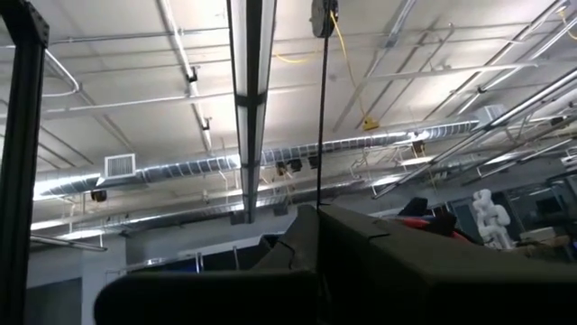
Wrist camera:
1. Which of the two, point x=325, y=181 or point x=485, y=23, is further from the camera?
Point x=325, y=181 is deeper.
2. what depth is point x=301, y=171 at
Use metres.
Close to 4.86 meters.
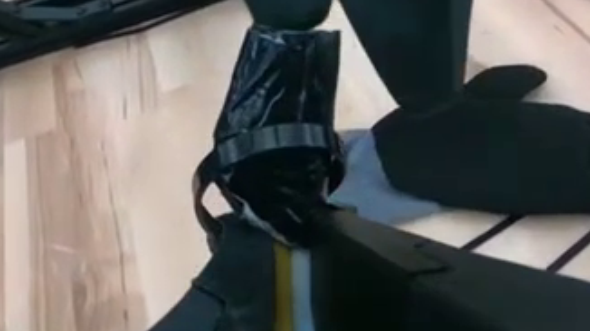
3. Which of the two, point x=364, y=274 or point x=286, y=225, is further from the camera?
Point x=286, y=225 is deeper.
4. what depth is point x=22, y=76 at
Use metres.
Close to 0.48 meters.
